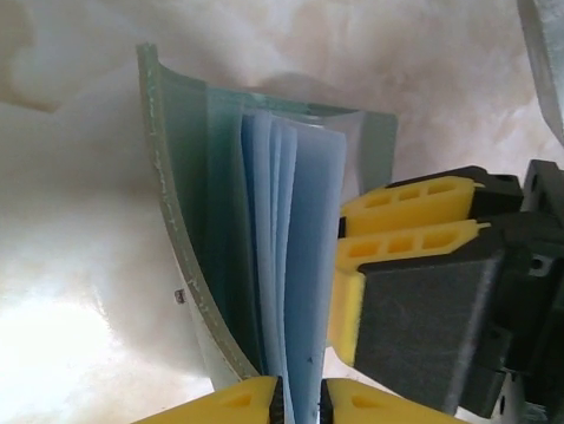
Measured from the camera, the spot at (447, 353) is 13 centimetres away.
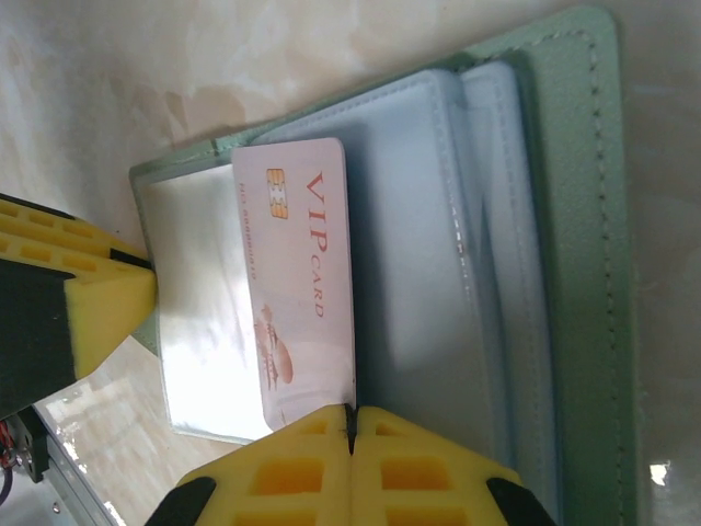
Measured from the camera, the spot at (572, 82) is 7 centimetres away.
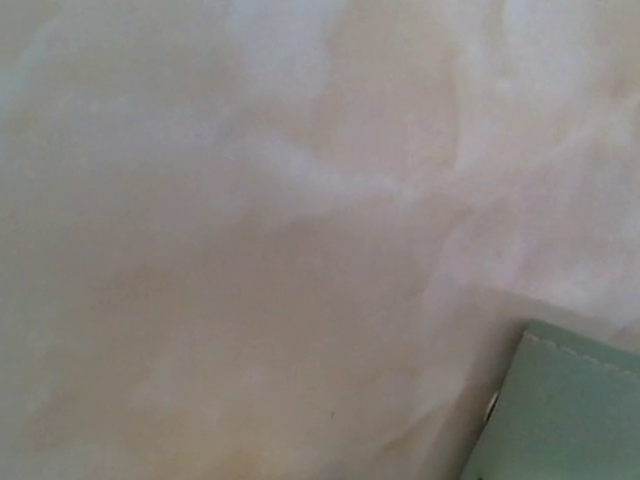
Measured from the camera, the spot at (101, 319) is 7 centimetres away.
